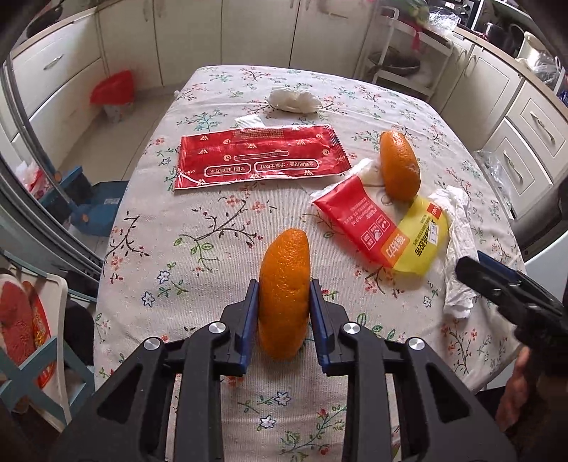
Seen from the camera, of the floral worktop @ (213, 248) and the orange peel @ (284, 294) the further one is the floral worktop.
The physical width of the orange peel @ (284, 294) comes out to 2.5 centimeters.
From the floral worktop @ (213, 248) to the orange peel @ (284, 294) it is 6.3 centimeters.
